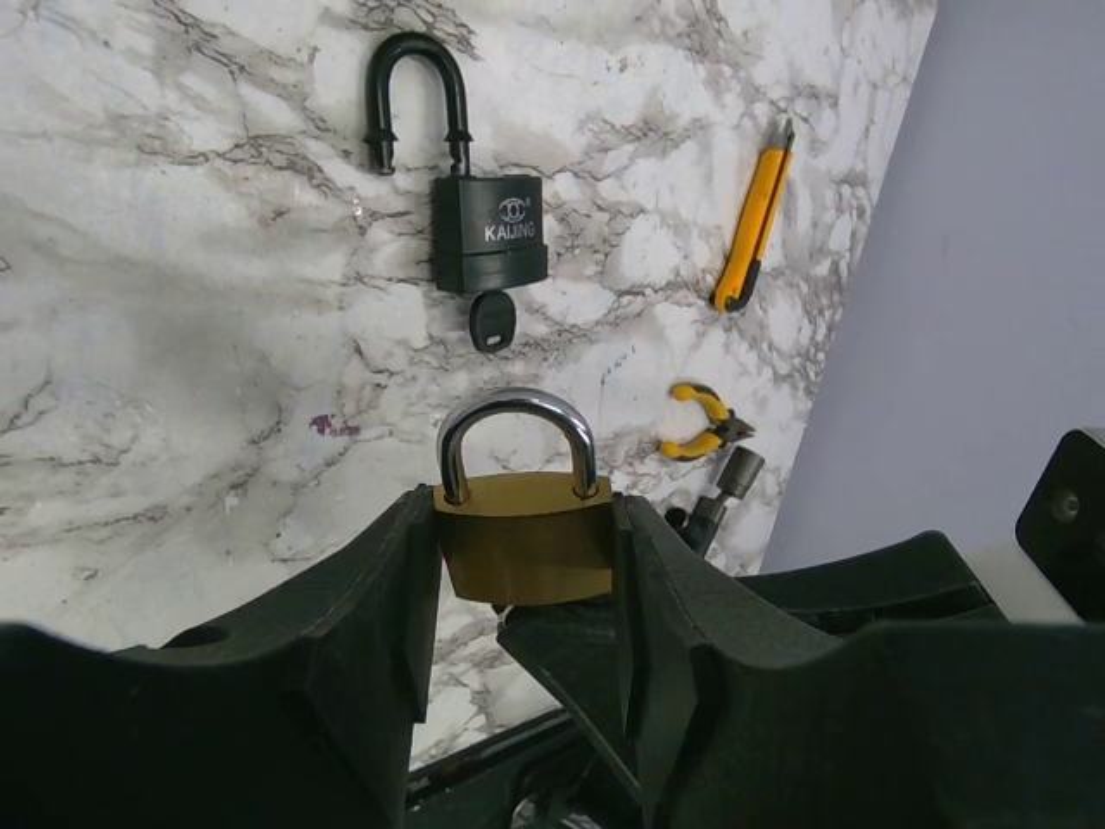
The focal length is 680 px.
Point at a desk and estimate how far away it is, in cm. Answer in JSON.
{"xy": [173, 259], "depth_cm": 22.4}
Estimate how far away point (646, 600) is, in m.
0.089
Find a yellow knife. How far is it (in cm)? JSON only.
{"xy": [755, 225], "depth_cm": 49.2}
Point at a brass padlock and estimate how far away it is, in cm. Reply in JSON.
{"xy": [529, 550], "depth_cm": 12.8}
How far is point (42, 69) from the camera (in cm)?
18.5
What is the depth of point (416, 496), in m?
0.137
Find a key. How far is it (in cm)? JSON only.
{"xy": [491, 322], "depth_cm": 31.5}
